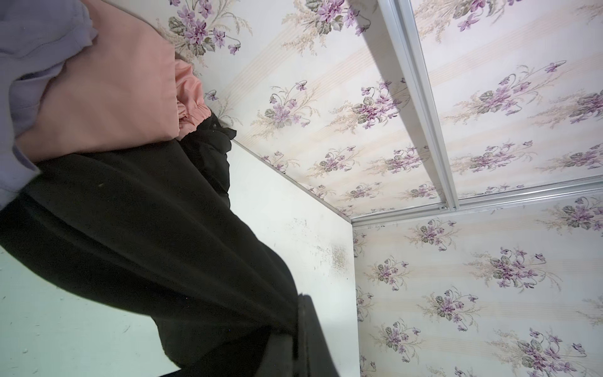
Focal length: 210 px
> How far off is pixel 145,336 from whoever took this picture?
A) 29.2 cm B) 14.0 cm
A)
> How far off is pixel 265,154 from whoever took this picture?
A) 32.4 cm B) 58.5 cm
B)
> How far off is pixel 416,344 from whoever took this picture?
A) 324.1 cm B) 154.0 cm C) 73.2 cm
C)
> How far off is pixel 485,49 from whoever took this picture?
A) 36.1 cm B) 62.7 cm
A)
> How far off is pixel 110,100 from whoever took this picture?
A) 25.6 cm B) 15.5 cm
A)
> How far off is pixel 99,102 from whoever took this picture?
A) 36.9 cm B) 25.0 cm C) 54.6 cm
B)
